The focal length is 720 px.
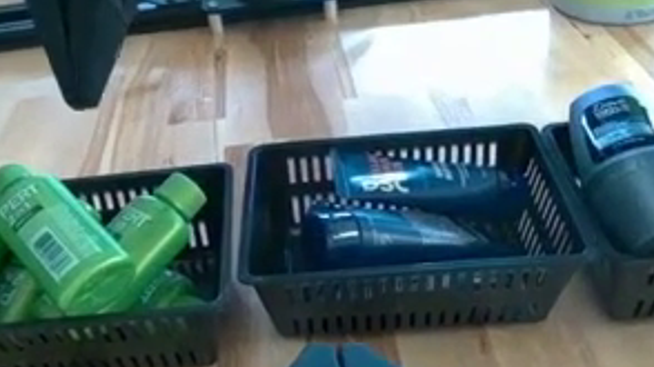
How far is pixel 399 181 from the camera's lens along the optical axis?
1.205 ft

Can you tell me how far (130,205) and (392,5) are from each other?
402mm

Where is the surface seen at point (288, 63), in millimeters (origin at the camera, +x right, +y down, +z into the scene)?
(-33, -97, 601)

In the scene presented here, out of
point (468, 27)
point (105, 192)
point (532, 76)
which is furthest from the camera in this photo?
point (468, 27)

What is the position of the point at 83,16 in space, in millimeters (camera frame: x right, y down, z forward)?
(-80, -55, 237)

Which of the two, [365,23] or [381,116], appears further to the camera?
[365,23]

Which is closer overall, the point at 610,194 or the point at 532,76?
the point at 610,194

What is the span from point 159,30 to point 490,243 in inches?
16.91

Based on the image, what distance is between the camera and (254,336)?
13.84 inches

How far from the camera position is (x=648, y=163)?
315mm

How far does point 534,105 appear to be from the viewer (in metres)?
0.518

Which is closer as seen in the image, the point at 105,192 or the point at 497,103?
the point at 105,192

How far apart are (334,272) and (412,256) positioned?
49 mm

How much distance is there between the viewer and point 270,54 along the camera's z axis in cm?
61.5

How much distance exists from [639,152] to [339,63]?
31.1cm

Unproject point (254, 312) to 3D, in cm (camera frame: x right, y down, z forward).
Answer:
(-3.7, 6.6, 36.5)

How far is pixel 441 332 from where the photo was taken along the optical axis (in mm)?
347

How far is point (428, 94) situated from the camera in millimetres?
542

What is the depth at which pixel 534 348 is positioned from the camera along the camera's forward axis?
33.4 centimetres

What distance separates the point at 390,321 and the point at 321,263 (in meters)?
0.044

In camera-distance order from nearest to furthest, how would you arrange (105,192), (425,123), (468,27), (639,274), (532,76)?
1. (639,274)
2. (105,192)
3. (425,123)
4. (532,76)
5. (468,27)

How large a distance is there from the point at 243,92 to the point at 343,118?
9.3 cm

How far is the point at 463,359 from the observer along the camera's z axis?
1.089 ft
